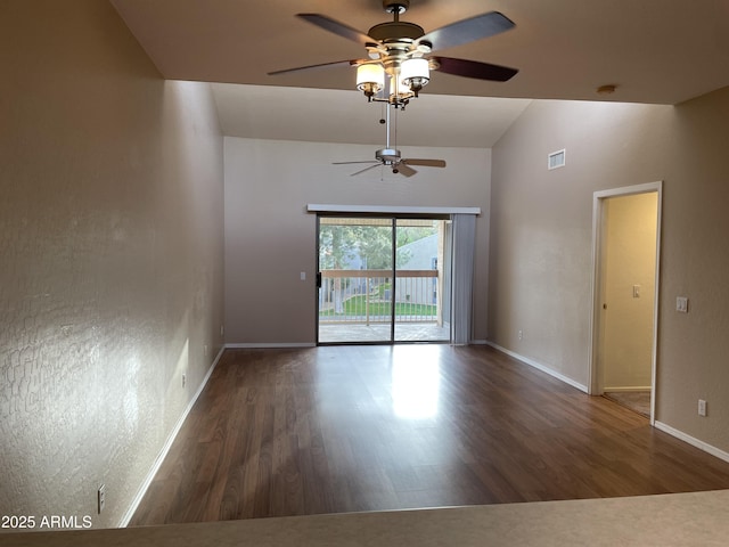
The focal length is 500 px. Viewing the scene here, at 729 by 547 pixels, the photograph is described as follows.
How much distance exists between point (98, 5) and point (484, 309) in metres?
6.56

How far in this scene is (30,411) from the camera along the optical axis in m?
1.55

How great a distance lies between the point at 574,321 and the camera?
5.32 metres

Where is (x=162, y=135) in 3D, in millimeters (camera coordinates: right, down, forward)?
(-1368, -937, 3379)

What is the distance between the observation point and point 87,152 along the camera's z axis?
2.02m

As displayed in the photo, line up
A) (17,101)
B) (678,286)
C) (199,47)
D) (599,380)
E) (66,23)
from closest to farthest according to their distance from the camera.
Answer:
1. (17,101)
2. (66,23)
3. (199,47)
4. (678,286)
5. (599,380)

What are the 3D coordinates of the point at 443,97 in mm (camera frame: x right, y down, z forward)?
(992, -2206, 6258)

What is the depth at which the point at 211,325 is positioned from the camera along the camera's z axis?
570 cm

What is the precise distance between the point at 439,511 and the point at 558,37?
2503mm

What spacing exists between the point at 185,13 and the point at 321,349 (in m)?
5.29

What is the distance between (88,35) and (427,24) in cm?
158

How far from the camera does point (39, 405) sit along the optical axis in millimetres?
1610

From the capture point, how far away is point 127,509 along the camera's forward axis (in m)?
2.58

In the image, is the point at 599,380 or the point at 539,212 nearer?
the point at 599,380

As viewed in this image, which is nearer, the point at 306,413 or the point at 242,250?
the point at 306,413

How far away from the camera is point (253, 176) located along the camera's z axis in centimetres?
709

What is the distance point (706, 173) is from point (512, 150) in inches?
135

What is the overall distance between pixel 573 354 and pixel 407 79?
4.11 m

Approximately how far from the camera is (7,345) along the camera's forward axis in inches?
55.6

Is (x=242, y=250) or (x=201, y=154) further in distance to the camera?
(x=242, y=250)

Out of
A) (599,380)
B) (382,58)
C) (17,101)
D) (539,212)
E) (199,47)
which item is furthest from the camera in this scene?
(539,212)

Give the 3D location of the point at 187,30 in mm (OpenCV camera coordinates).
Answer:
(-918, -1261, 2588)

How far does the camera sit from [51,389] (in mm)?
1698
